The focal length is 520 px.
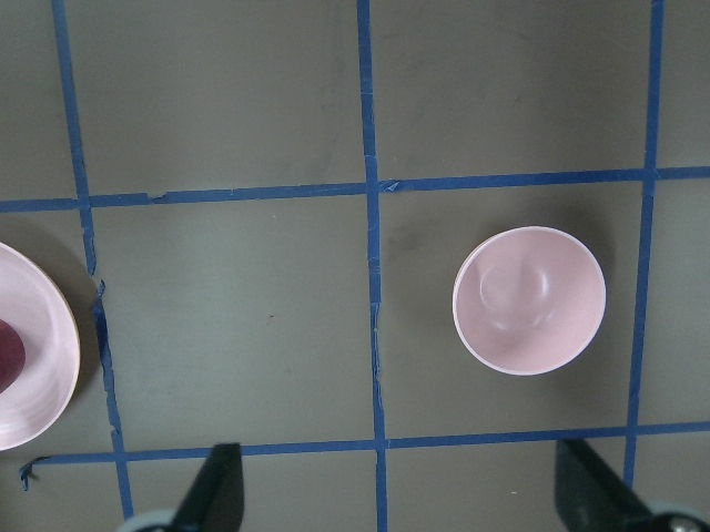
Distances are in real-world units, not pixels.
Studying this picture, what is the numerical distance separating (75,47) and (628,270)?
19.61 inches

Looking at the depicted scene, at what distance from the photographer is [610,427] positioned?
481mm

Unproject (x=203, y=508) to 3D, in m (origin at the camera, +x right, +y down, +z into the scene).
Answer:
(-0.033, 0.052, 0.112)

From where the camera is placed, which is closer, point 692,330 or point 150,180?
point 150,180

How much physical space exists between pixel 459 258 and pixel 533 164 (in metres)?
0.10

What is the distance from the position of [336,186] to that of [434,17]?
0.507 ft

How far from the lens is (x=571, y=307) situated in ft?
1.40

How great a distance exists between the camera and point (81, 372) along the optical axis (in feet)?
1.51

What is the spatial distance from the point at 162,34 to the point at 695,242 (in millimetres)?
479

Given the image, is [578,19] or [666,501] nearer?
[578,19]

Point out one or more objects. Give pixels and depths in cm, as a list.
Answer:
- bowl (529,300): 45.1 cm

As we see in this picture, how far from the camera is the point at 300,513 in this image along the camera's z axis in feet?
1.62

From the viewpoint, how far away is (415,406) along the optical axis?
47.4 cm

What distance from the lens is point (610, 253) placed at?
45.0 cm

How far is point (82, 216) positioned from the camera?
0.43 metres

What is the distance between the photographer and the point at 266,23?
407 mm

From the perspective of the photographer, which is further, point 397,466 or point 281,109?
point 397,466

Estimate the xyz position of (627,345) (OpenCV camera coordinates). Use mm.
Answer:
(245, 70, 466)
